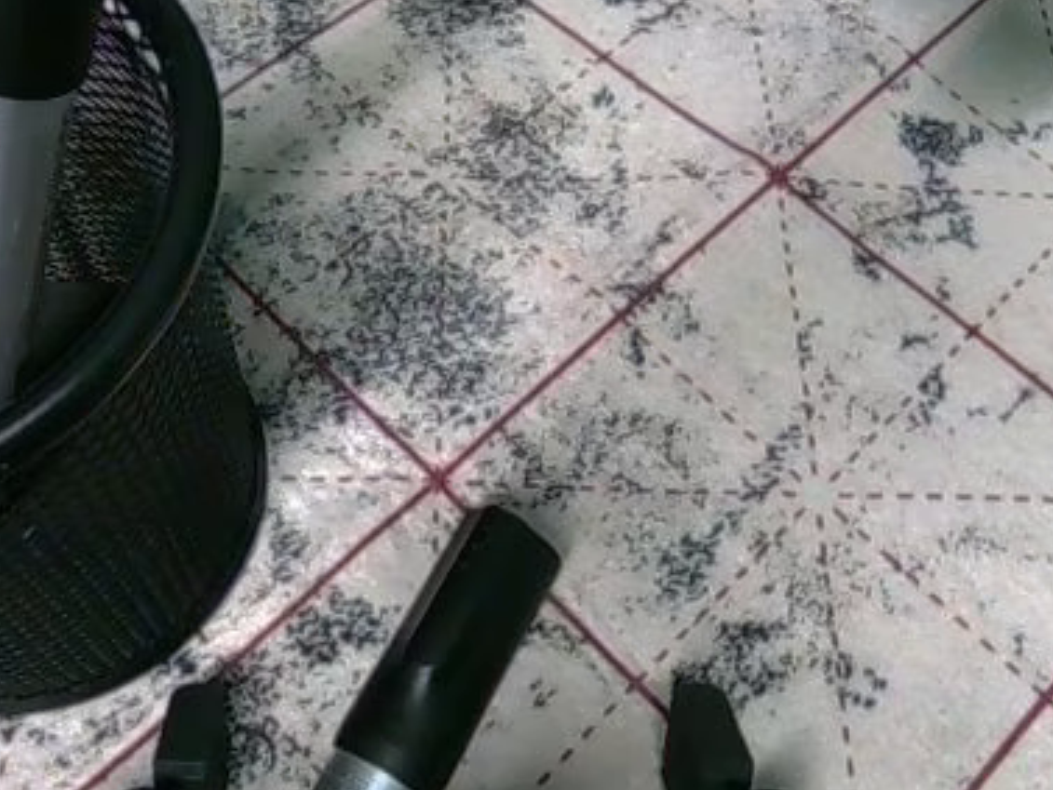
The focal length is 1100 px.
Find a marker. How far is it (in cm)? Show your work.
Pixel: (411, 721)
Edge pixels: (339, 732), (443, 786)
Size in pixels = √((443 − 339)² + (786 − 732)²) = 117 px
Physical size ≈ 1.8 cm
Distance from the camera = focal length × physical size / size in pixels = 1100 × 1.8 / 117 = 16.9 cm
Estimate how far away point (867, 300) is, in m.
0.22
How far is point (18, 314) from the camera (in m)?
0.15
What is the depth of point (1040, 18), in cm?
25.8
